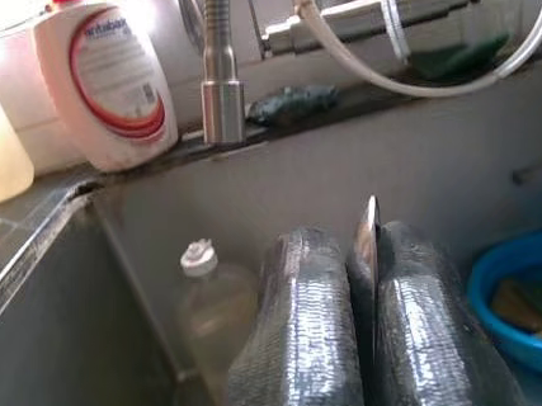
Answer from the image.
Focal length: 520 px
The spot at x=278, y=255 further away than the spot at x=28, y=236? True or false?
False
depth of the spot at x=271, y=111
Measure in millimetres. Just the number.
428
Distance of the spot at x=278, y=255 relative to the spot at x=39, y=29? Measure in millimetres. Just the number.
389
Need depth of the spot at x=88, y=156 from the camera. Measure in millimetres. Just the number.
444
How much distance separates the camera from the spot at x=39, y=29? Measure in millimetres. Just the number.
402
